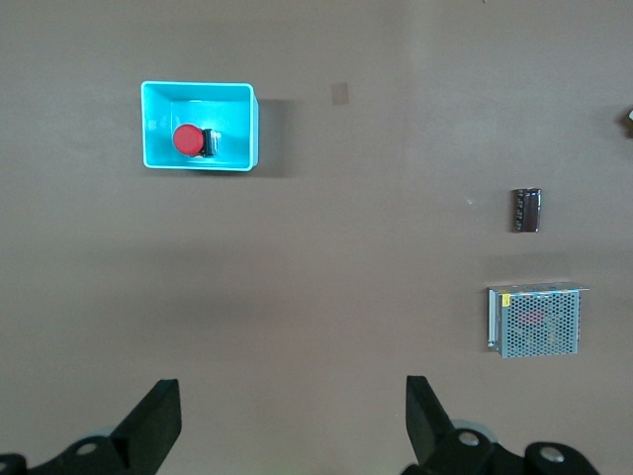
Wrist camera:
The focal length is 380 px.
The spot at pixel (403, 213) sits 56.9 cm from the camera.
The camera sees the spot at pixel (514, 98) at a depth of 53.8 cm.
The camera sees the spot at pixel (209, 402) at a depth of 62.6 cm.
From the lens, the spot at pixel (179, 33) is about 53.7 cm away.
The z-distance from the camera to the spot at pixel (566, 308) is 55.0 cm.
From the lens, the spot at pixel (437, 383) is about 61.0 cm away.
